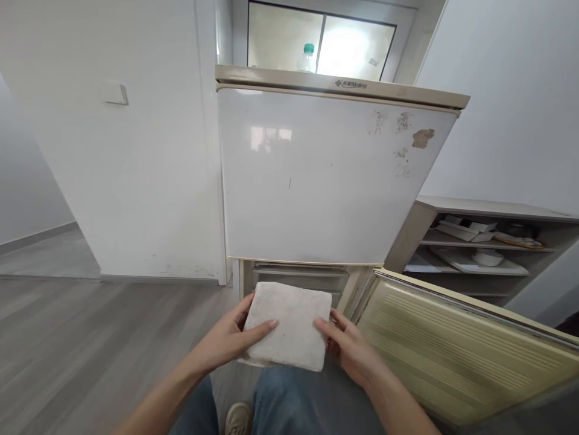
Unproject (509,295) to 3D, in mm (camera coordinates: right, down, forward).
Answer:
(1489, 700, 1211)

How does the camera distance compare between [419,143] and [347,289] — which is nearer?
[419,143]

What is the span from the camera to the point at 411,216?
88.7 cm

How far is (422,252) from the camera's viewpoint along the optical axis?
1.213m

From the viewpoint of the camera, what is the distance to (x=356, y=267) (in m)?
0.718

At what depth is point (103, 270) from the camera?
57.00 inches

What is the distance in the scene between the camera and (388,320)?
2.028ft

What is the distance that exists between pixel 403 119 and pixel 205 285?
1.605 meters

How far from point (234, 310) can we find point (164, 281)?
1.508m

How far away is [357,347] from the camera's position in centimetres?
25.9

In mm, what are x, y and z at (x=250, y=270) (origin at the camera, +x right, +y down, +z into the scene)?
(-155, 276, 744)

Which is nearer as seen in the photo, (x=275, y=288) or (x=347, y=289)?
(x=275, y=288)

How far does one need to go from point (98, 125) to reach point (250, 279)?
1.142 m

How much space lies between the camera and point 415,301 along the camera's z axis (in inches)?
21.72

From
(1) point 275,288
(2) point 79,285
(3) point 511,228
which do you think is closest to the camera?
(1) point 275,288

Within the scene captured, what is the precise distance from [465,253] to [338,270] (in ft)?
3.108

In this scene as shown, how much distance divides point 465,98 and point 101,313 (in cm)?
202.9

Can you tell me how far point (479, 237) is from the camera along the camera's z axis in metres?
0.931

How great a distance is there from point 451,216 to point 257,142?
129.1cm

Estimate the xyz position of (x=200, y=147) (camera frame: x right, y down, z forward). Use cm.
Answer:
(-44.3, -46.1, 95.1)

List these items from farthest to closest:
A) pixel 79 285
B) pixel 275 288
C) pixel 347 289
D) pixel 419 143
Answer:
pixel 79 285
pixel 347 289
pixel 419 143
pixel 275 288

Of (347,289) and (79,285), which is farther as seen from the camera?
(79,285)

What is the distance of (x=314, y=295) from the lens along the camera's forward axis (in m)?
0.321
